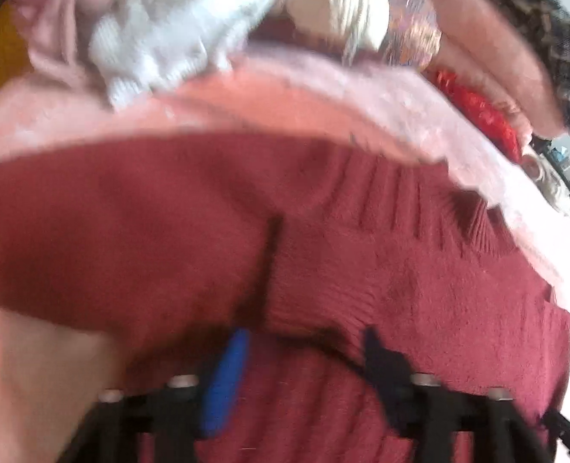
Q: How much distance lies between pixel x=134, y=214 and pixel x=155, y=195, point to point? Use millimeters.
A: 18 millimeters
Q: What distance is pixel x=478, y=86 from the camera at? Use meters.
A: 0.469 meters
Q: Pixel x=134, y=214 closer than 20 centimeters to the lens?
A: Yes
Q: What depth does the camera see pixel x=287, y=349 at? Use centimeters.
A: 12.6 centimeters
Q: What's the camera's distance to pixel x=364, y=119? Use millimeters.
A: 279 millimeters
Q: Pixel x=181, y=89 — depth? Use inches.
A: 9.6 inches
